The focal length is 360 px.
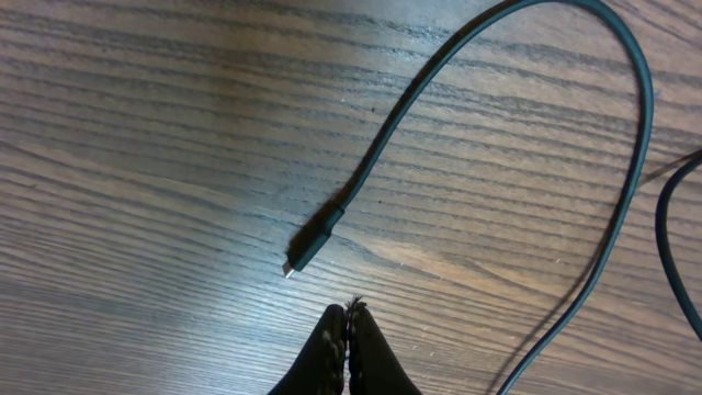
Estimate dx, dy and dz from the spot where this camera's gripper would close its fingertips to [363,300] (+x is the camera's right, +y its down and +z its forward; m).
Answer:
(0.007, 0.020, 0.092)

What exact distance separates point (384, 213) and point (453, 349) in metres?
0.10

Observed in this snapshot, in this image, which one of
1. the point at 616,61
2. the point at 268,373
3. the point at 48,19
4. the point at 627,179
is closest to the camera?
the point at 48,19

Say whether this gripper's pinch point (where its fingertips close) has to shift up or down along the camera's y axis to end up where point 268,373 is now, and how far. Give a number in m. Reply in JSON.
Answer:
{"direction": "down", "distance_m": 0.068}

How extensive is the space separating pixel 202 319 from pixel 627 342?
25.4 centimetres

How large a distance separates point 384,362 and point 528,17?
13.6 cm

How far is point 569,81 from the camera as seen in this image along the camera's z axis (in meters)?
0.15

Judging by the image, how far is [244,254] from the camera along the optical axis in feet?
0.55

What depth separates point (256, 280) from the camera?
176 mm

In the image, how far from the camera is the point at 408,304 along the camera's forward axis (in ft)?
0.63

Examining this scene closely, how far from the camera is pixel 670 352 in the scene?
0.23 metres

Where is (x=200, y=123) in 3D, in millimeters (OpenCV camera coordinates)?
(-60, -30, 141)

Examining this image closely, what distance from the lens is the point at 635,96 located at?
15.1 centimetres

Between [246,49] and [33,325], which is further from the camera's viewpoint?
[33,325]

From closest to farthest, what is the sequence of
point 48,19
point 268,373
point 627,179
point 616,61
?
point 48,19 < point 616,61 < point 627,179 < point 268,373

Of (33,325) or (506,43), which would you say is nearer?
(506,43)

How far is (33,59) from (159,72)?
0.140 ft

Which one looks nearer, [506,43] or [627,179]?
[506,43]

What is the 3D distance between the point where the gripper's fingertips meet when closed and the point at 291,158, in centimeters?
7.9

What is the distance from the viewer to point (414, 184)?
0.528ft

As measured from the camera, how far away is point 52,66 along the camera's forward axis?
0.13 metres

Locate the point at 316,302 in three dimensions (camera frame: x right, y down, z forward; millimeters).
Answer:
(-19, 54, 185)

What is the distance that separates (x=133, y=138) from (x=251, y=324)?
0.11 metres

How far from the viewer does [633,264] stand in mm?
193

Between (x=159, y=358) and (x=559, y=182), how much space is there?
8.90 inches

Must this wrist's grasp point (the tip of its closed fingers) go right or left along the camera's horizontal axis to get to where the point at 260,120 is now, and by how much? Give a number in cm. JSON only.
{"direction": "left", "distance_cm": 3.6}

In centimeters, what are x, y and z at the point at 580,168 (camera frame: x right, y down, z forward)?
(10.6, -1.4, 16.4)
